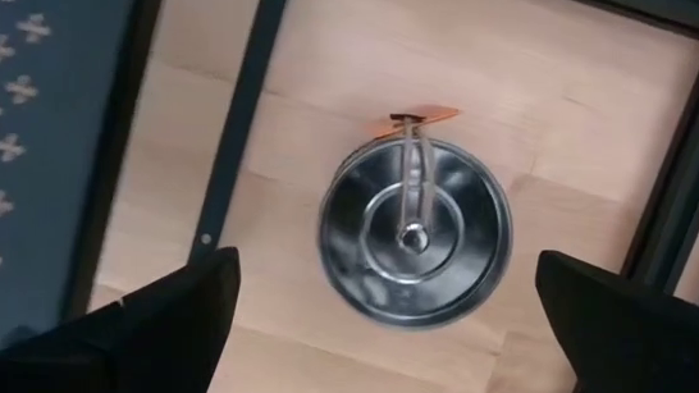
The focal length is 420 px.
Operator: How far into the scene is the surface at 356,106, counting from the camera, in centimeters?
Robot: 24.4 centimeters
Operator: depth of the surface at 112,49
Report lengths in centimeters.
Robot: 10.8 centimeters
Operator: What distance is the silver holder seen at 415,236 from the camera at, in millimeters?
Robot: 162 millimeters
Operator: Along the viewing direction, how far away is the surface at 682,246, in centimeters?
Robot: 22.9 centimeters
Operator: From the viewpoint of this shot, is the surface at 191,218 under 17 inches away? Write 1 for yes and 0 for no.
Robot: 1
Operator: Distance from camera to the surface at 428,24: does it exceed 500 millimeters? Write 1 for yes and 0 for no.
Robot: 0
